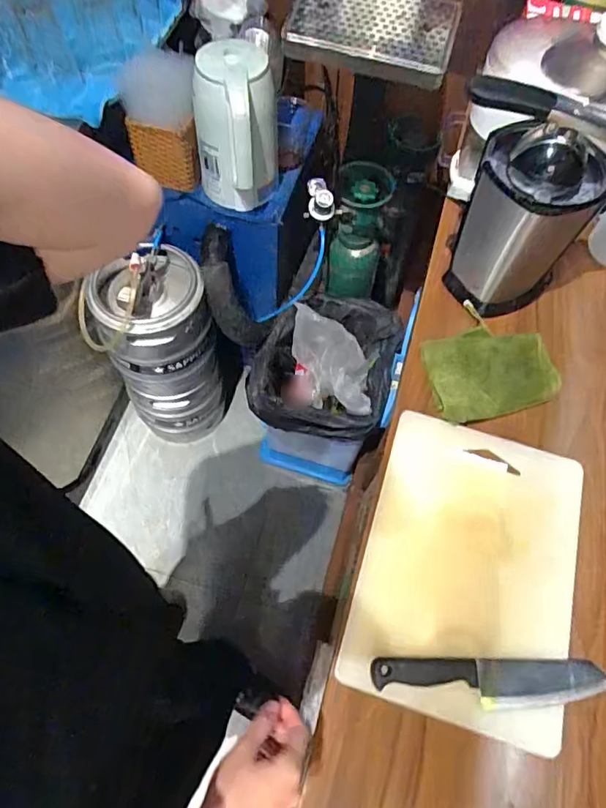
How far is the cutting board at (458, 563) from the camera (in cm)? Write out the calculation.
Endpoints: (515, 443), (443, 721)
Actual size: about 35.1 cm
Size in pixels = sqrt((515 - 443)^2 + (721 - 443)^2) = 287 px
Focal length: about 530 px
Depth = focal length * actual size / size in pixels = 530 * 35.1 / 287 = 64.8 cm
